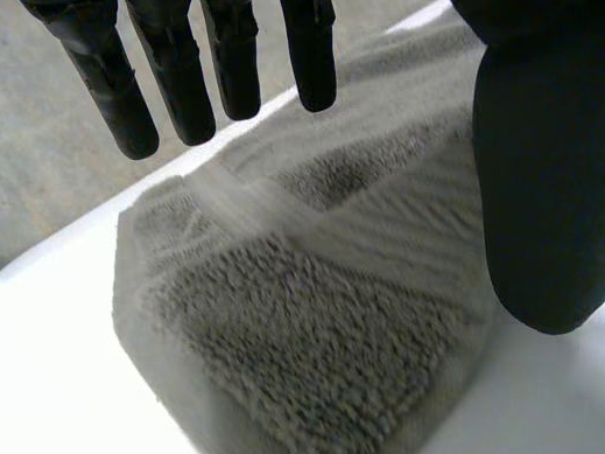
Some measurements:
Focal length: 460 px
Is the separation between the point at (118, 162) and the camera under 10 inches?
no

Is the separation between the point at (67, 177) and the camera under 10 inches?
no

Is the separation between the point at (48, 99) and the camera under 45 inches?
yes

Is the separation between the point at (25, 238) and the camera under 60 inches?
yes

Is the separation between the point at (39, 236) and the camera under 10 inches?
no

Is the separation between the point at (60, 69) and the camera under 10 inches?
no

